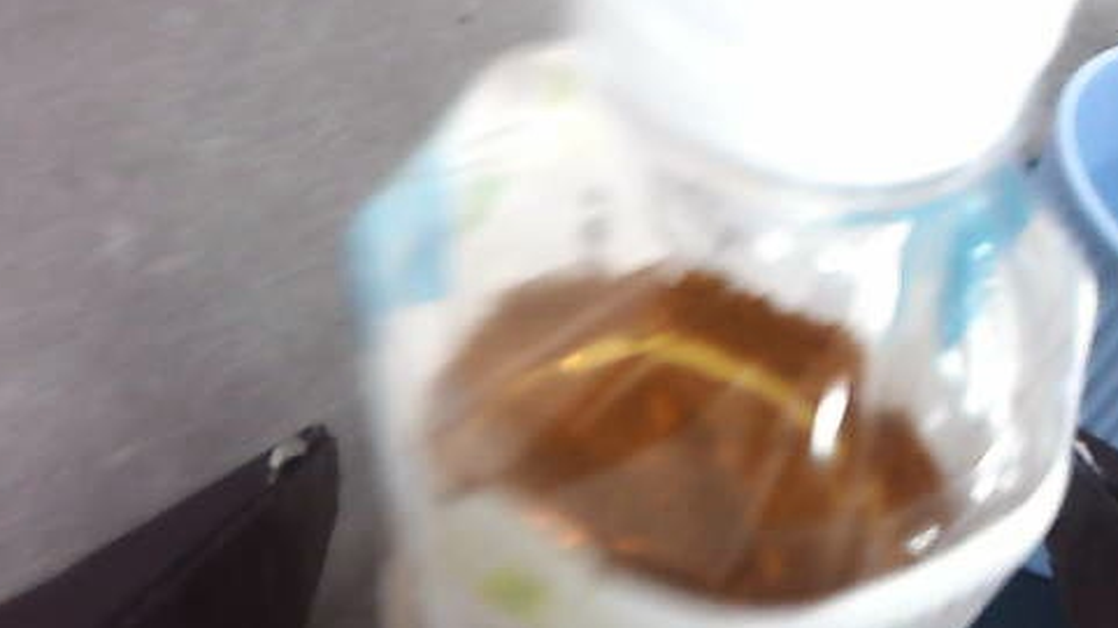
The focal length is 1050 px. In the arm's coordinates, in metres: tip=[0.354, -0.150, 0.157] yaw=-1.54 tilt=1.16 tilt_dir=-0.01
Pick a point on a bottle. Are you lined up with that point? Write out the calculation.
Bottle: at (726, 403)
Going straight down, the gripper lands at: (696, 452)
Offset right in the image ≈ -0.003 m
Offset up in the image ≈ -0.022 m (measured parallel to the ground, though from here the point appears above the landing spot)
Image right, in the arm's axes = (cos(yaw), sin(yaw)) = (cos(-1.54), sin(-1.54)) = (0.031, -1.000)
Image up, in the arm's axes = (-sin(yaw), cos(yaw)) = (1.000, 0.031)
Move = offset right * image right + offset up * image up = -0.003 * (0.031, -1.000) + (-0.022) * (1.000, 0.031) = (-0.022, 0.002) m
New position = tip + move = (0.354, -0.150) + (-0.022, 0.002) = (0.332, -0.148) m
Distance to move = sqrt((-0.022)^2 + 0.002^2) = 0.022 m
Lined up (within 0.02 m)? 0.022 >= 0.02, so no
